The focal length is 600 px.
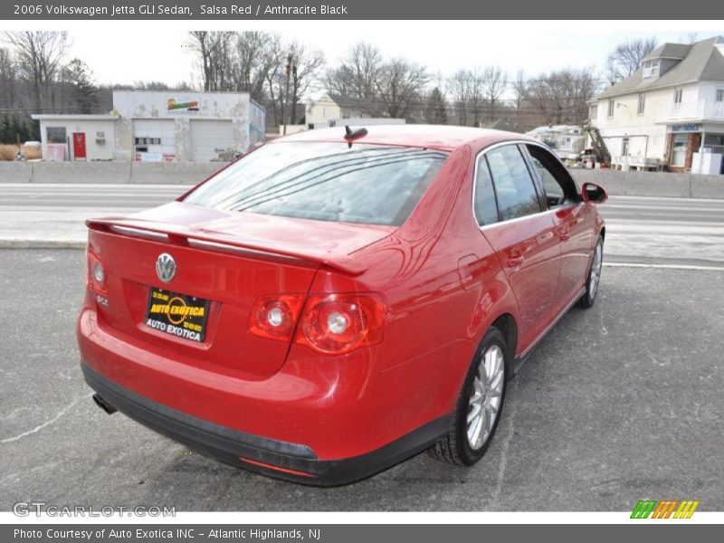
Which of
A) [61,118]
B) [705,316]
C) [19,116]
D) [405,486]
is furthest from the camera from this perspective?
[19,116]

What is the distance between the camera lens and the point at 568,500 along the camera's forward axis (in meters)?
2.82

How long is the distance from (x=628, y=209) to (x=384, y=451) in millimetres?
15259

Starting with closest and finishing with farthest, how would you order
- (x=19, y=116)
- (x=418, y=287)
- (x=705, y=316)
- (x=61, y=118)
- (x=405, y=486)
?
(x=418, y=287) < (x=405, y=486) < (x=705, y=316) < (x=61, y=118) < (x=19, y=116)

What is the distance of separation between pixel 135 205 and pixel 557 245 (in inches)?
479

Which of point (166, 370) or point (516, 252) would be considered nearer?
point (166, 370)

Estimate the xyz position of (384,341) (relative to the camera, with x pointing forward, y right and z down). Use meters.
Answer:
(2.27, 0.08, 0.26)

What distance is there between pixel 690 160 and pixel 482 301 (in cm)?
4449

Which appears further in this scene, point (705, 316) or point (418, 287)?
point (705, 316)

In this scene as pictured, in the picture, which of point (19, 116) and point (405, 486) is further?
point (19, 116)

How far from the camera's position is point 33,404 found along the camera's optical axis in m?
3.68

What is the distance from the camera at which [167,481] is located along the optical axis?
2.93 meters

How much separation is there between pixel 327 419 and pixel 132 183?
75.5ft

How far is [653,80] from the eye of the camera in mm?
46531

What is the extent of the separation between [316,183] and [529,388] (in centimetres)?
207

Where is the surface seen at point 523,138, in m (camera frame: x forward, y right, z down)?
(4.27, 1.14, -0.94)

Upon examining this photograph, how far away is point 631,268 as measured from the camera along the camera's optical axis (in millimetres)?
7656

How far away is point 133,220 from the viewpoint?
282 cm

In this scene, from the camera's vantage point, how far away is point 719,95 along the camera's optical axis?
40.4 meters

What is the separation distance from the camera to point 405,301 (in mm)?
2367

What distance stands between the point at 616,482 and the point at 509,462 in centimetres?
52

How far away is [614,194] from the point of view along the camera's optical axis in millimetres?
21812

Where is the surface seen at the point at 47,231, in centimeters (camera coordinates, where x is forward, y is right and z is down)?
(953, -497, -64)
